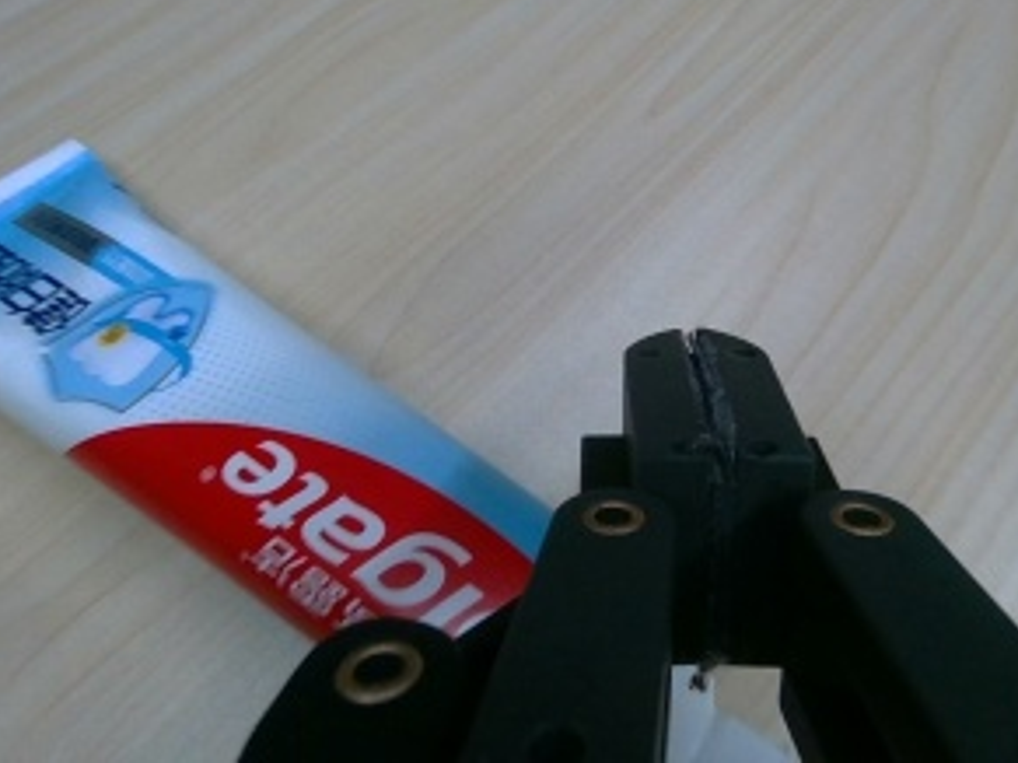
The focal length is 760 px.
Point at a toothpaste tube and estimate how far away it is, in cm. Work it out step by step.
Location: (68, 313)
Edge pixels: (141, 507), (278, 312)
Span in pixels = √((278 − 141)² + (507 − 312)²) = 238 px
Real span ≈ 4.2 cm
Depth = focal length × real span ÷ span in pixels = 760 × 4.2 ÷ 238 = 13.4 cm
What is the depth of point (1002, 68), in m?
0.218
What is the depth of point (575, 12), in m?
0.220
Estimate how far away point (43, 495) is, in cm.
14.9
